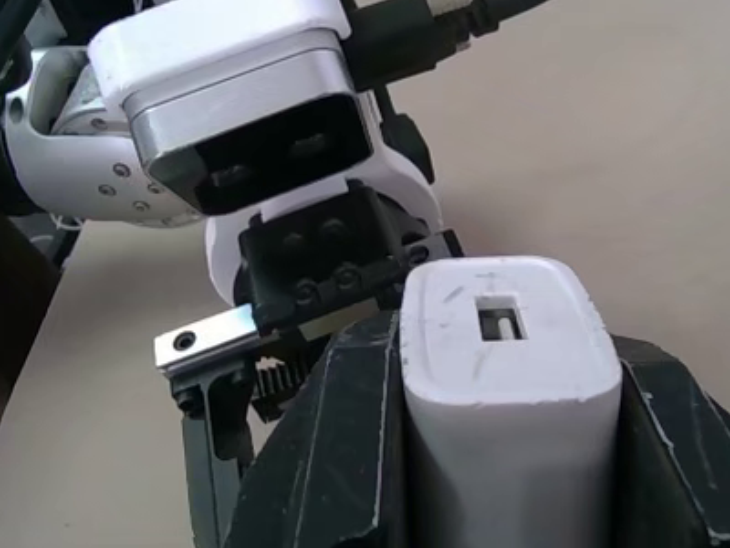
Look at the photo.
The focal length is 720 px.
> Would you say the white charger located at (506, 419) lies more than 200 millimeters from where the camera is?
no
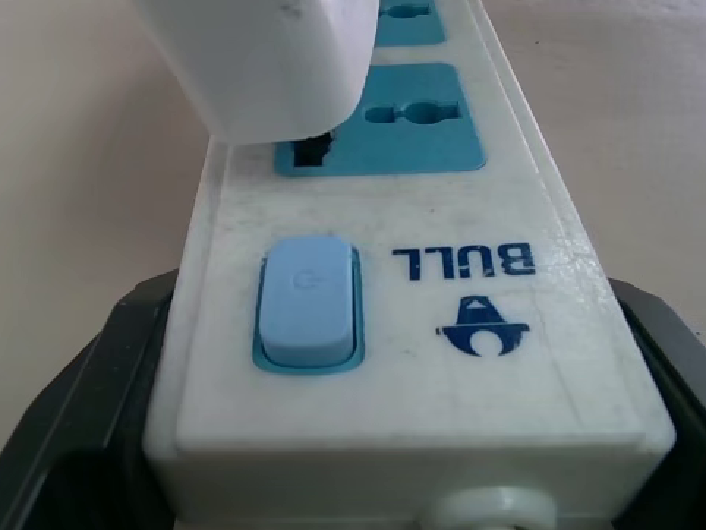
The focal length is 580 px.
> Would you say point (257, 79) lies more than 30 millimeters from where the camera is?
yes
